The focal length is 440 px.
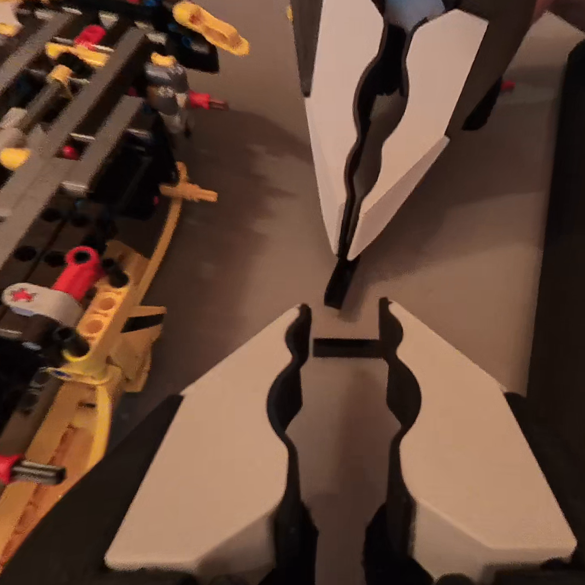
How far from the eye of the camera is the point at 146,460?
79 millimetres

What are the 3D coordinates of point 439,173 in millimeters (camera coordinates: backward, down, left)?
(-262, -69, -90)

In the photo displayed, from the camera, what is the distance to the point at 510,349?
0.632 ft

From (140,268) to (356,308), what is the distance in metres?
0.100

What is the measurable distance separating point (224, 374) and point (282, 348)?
0.051 feet

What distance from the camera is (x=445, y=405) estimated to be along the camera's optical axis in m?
0.085

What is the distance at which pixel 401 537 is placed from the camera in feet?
0.226

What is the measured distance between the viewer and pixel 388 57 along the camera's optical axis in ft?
0.693

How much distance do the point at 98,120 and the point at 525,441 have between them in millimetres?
181

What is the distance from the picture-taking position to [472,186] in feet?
0.839

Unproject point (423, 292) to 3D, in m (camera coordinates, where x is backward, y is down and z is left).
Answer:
(-0.212, 0.001, -0.066)

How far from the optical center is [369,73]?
0.605ft

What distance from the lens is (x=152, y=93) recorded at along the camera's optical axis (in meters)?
0.208

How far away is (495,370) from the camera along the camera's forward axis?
0.186 metres

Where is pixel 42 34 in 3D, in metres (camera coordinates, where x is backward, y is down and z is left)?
(-0.214, -0.103, 0.099)
